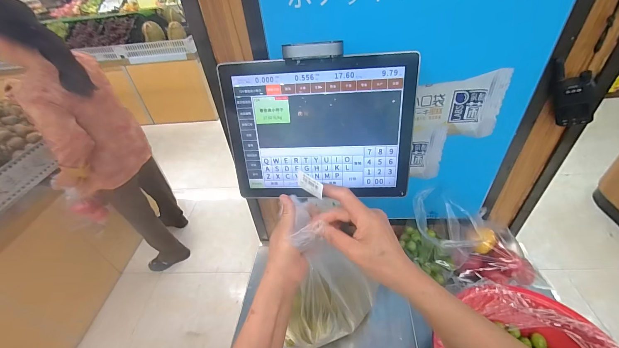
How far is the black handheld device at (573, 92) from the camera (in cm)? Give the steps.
Edge pixels: (559, 58), (559, 126)
Actual size ≈ 12.8 cm
Size in the image = 126 - 58 = 68 px
Focal length ≈ 270 px
Depth = focal length × actual size / size in the image = 270 × 12.8 / 68 = 50.8 cm
